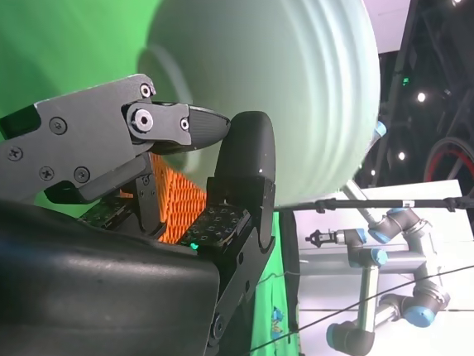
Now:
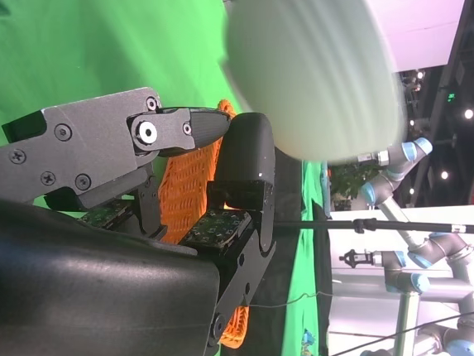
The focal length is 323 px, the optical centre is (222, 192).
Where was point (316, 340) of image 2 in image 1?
[285, 317]
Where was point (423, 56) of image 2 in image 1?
[381, 42]
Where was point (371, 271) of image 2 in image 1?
[335, 250]
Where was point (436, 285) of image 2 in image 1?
[393, 258]
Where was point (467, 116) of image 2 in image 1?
[420, 99]
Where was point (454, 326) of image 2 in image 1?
[410, 294]
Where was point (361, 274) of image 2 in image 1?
[326, 253]
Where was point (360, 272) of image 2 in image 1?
[325, 251]
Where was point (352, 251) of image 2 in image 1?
[317, 231]
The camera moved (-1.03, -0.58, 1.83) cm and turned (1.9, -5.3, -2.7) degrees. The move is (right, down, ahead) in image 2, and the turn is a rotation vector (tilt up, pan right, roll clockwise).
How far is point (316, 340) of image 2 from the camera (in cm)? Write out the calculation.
Same point in image 1: (285, 317)
Lens distortion: small
Without the rotation = (285, 317) rotated by (-1.9, 5.3, 2.7) degrees = (311, 336)
Shift in x = 311 - 316 = -5 px, too small to triangulate
Estimated depth ≈ 103.6 cm
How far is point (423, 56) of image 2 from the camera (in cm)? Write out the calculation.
Same point in image 1: (381, 42)
Lens distortion: small
Without the rotation = (381, 42) rotated by (-1.9, 5.3, 2.7) degrees = (424, 56)
Shift in x = 424 - 423 = 1 px, too small to triangulate
Estimated depth ≈ 245.7 cm
